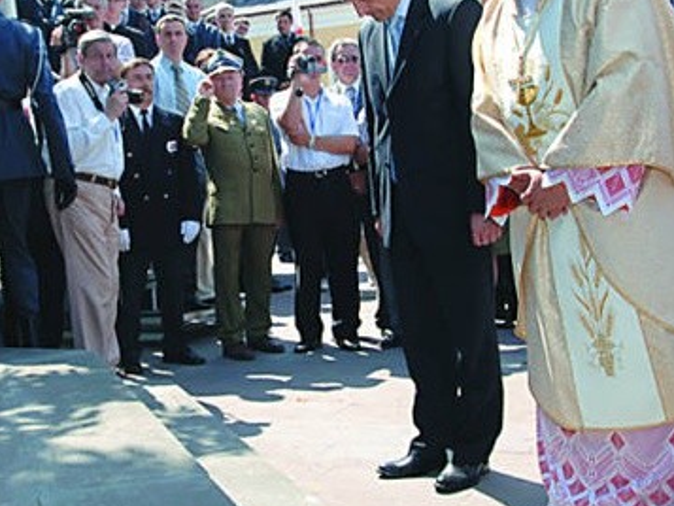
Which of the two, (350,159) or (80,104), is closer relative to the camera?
(80,104)

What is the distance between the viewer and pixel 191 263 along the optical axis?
29.7 feet

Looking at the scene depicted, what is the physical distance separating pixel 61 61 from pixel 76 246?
2.72 m

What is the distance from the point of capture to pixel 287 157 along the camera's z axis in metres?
8.69

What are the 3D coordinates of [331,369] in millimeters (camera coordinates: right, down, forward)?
(-43, 756, 7465)

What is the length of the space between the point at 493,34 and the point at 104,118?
11.1 ft

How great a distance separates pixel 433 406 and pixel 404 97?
4.16 feet

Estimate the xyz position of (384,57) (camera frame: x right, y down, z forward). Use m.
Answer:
(0.20, -0.83, 4.77)

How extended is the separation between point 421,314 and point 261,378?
263 cm

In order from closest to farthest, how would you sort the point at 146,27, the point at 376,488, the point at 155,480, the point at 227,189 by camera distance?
the point at 155,480 → the point at 376,488 → the point at 227,189 → the point at 146,27

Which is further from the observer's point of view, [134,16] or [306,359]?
[134,16]

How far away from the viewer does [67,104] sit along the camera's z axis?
22.7 feet

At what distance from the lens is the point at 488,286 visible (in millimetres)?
4697

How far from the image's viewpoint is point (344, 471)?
15.7ft

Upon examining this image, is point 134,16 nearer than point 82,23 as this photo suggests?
No

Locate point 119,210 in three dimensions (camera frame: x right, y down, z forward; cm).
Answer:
(-138, -27, 708)

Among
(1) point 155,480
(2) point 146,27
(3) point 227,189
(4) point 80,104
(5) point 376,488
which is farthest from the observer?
(2) point 146,27

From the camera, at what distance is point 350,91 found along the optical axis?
9566 millimetres

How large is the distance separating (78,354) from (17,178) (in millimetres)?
1104

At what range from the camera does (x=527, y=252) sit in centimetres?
407

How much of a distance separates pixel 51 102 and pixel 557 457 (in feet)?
12.0

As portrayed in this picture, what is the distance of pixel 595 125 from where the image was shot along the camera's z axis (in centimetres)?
370

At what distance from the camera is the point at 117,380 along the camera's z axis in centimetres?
504
